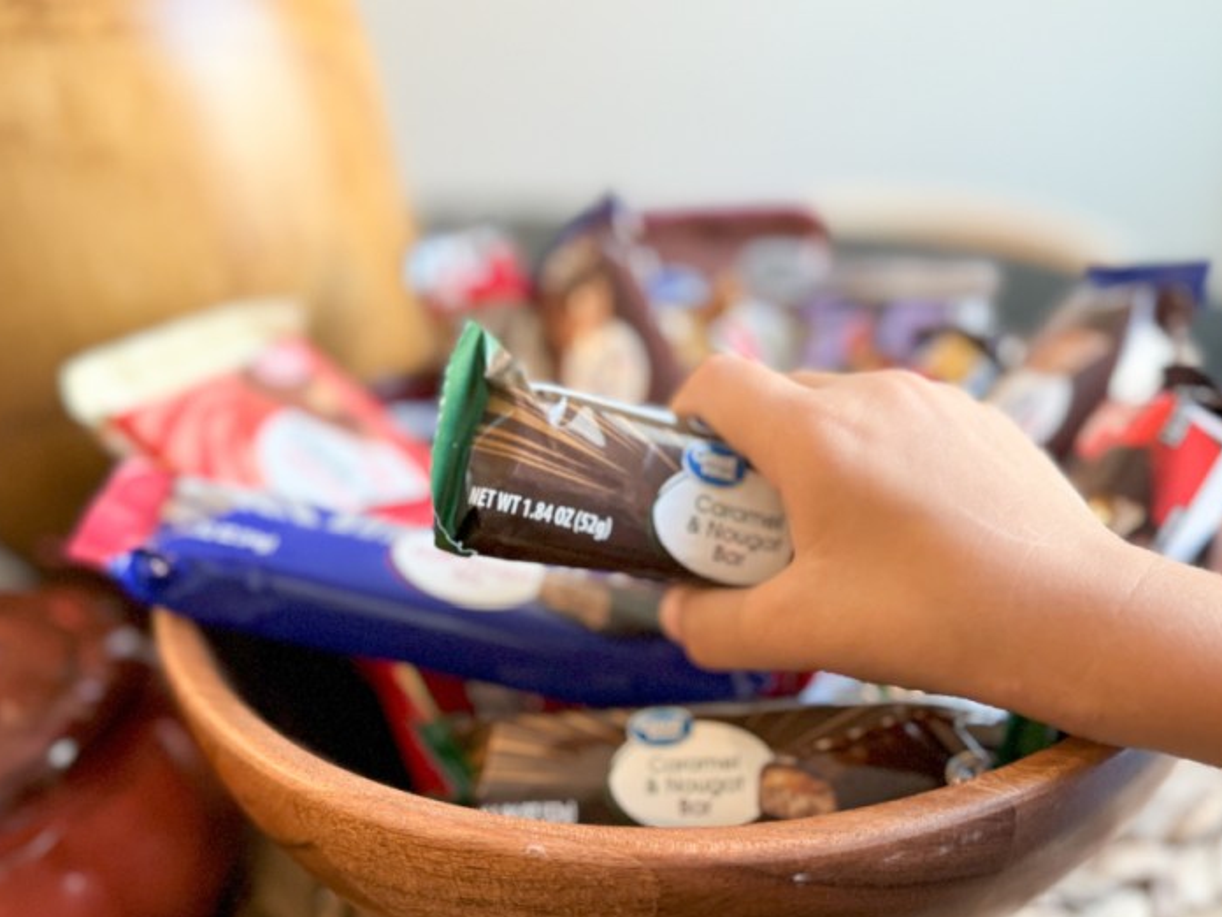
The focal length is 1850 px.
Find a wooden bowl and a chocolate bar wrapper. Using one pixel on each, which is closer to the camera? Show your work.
Wooden bowl: pixel (668, 872), depth: about 34.4 cm
Chocolate bar wrapper: pixel (385, 592), depth: about 43.0 cm
Comparison: 34.4 < 43.0
Answer: wooden bowl
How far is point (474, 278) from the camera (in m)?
0.601
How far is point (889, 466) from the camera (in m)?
0.371
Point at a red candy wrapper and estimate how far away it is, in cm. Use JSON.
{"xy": [251, 413], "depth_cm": 51.3}
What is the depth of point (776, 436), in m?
0.388
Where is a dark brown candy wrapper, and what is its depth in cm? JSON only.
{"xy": [717, 761], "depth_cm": 39.7}
